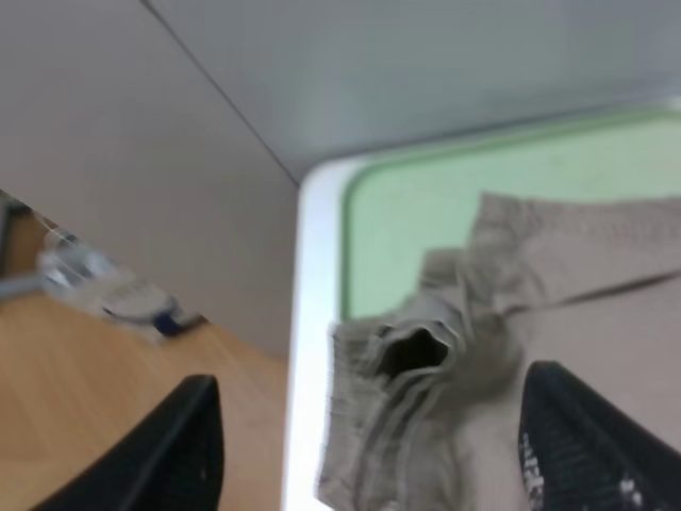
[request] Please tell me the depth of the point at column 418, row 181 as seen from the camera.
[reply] About 51.0cm
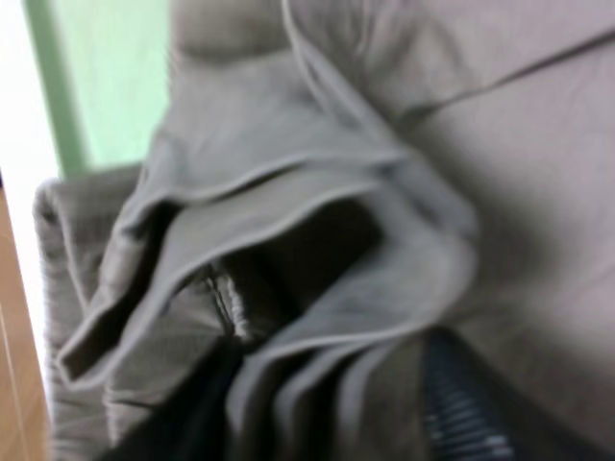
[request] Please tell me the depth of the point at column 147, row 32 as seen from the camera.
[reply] About 24.4cm
